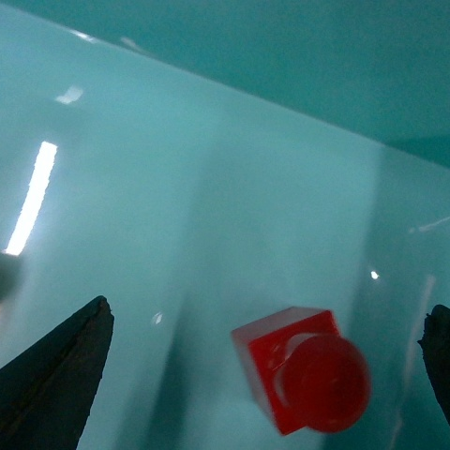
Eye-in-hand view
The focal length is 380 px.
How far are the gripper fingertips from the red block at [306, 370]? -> 17 millimetres
